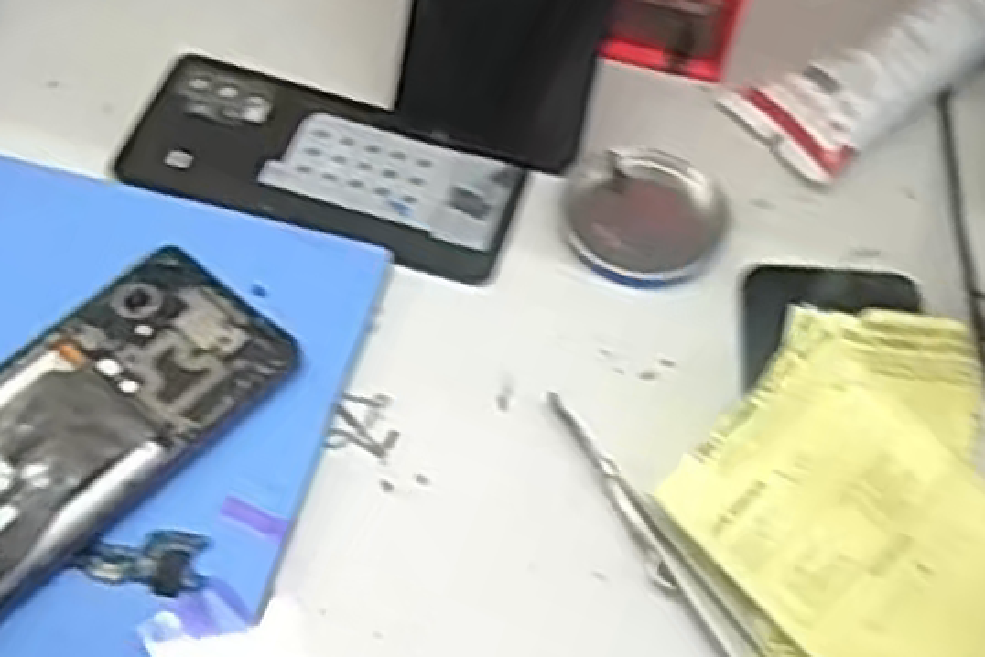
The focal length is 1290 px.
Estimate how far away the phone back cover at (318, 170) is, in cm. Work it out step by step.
Edges: (142, 113), (512, 223)
Real span ≈ 15.4 cm
Span in the image = √((512 − 142)² + (223 − 113)²) = 386 px
Depth = focal length × real span ÷ span in the image = 1290 × 15.4 ÷ 386 = 51.5 cm
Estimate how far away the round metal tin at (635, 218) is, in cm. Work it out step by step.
Edges: (560, 218), (730, 218)
Real span ≈ 6.6 cm
Span in the image = 730 − 560 = 170 px
Depth = focal length × real span ÷ span in the image = 1290 × 6.6 ÷ 170 = 50.1 cm
